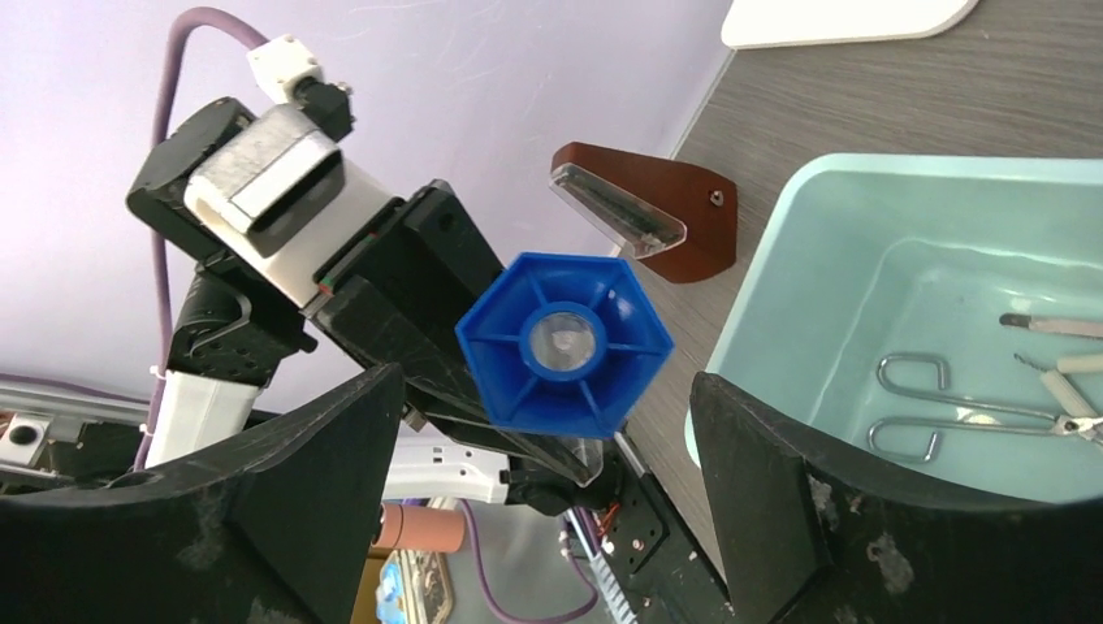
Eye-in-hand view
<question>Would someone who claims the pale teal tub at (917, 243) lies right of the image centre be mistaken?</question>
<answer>No.</answer>
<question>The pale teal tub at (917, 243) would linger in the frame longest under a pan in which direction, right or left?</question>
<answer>Right.</answer>
